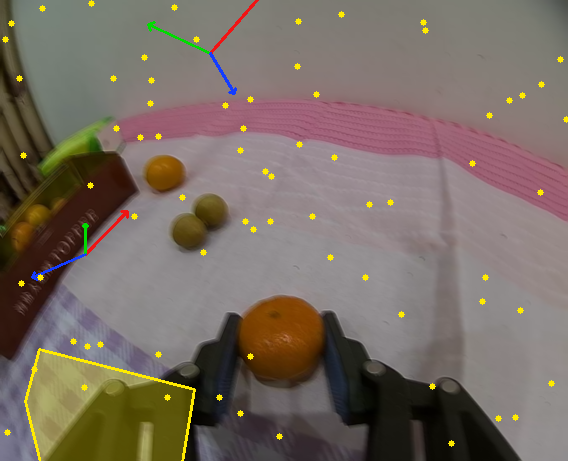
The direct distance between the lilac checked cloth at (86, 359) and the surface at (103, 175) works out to 16.5 cm.
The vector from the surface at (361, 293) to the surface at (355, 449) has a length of 8.3 cm.
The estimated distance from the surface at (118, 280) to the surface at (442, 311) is 20.9 cm.
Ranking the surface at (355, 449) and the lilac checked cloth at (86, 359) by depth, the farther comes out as the lilac checked cloth at (86, 359).
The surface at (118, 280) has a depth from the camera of 15.4 cm.
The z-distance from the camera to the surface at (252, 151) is 26.2 cm.
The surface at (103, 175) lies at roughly 19.5 cm from the camera.
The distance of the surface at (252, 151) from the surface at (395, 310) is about 21.0 cm.
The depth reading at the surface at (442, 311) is 11.5 cm.
